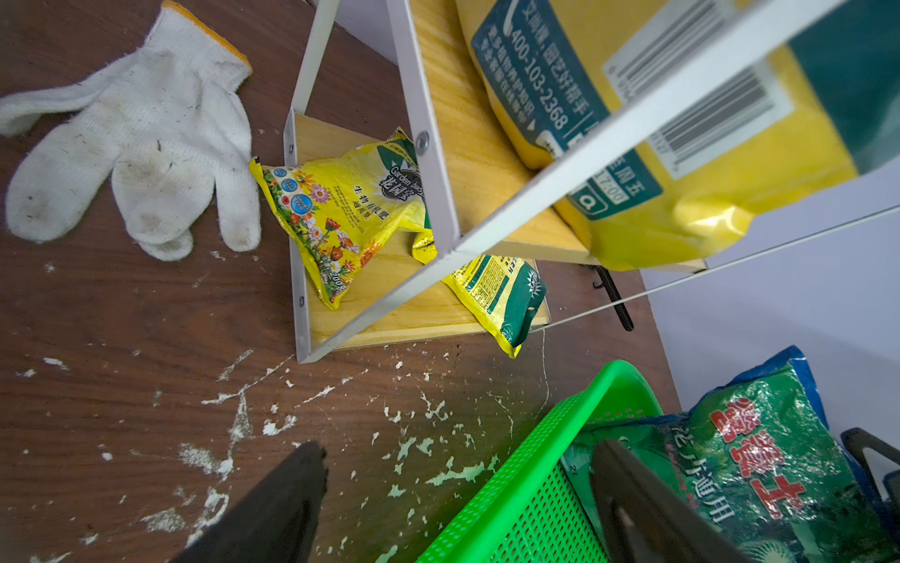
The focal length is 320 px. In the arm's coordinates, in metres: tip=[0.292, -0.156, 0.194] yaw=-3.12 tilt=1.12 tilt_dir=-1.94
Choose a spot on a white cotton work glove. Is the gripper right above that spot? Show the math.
White cotton work glove: pixel (161, 127)
Going straight down, the gripper lands at: (292, 462)
Offset right in the image ≈ -0.139 m
Offset up in the image ≈ 0.193 m
Image right, in the arm's axes = (cos(yaw), sin(yaw)) = (cos(-3.12), sin(-3.12)) = (-1.000, -0.022)
Image up, in the arm's axes = (-sin(yaw), cos(yaw)) = (0.022, -1.000)
Move = offset right * image right + offset up * image up = -0.139 * (-1.000, -0.022) + 0.193 * (0.022, -1.000) = (0.143, -0.190) m
Target = tip + move = (0.292, -0.156) + (0.143, -0.190) = (0.435, -0.346) m
Length of the move = sqrt(0.143^2 + (-0.190)^2) = 0.238 m
Lined up (within 0.02 m)? 0.238 >= 0.02, so no
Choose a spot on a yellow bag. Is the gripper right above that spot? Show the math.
Yellow bag: pixel (342, 202)
Going straight down, the gripper lands at: (292, 462)
Offset right in the image ≈ -0.018 m, after correcting for the viewing angle (in raw pixels, the point is right of the landing spot)
Offset up in the image ≈ 0.164 m
Image right, in the arm's axes = (cos(yaw), sin(yaw)) = (cos(-3.12), sin(-3.12)) = (-1.000, -0.022)
Image up, in the arm's axes = (-sin(yaw), cos(yaw)) = (0.022, -1.000)
Move = offset right * image right + offset up * image up = -0.018 * (-1.000, -0.022) + 0.164 * (0.022, -1.000) = (0.022, -0.164) m
Target = tip + move = (0.292, -0.156) + (0.022, -0.164) = (0.314, -0.320) m
Length of the move = sqrt(0.022^2 + (-0.164)^2) = 0.165 m
Lined up (within 0.02 m)? 0.165 >= 0.02, so no
